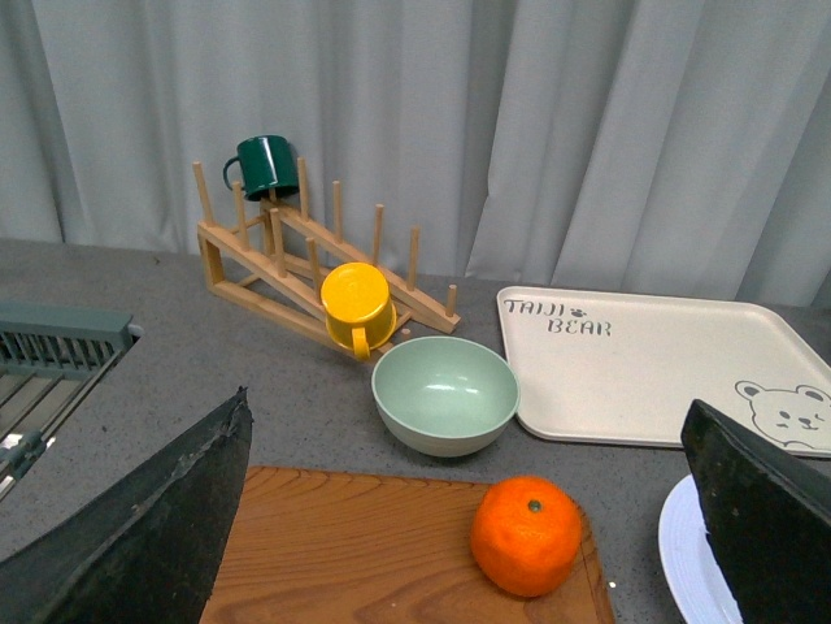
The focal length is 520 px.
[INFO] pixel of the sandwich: not found
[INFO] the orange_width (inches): 2.7
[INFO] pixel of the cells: not in the image
